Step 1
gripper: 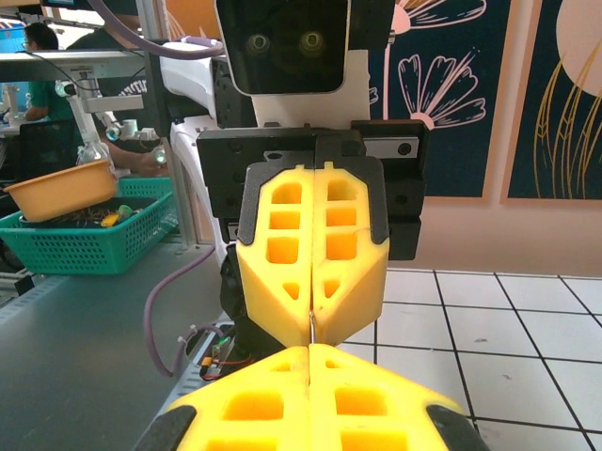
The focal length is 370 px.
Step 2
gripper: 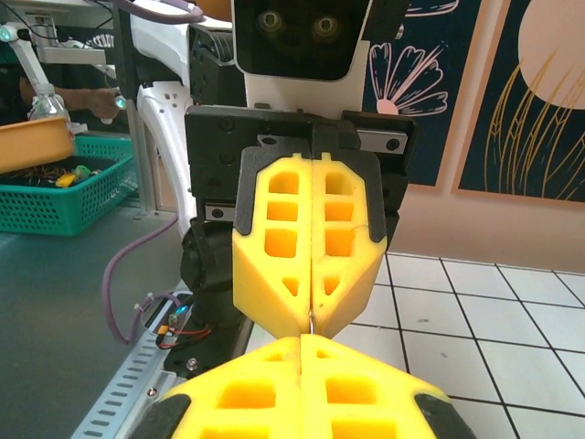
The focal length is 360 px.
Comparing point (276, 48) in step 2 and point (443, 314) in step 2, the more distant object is point (443, 314) in step 2.
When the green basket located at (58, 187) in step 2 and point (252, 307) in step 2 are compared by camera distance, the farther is the green basket located at (58, 187) in step 2.
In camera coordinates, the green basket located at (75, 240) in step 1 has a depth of 64.0 cm.
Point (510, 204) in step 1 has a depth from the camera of 66.0 cm.
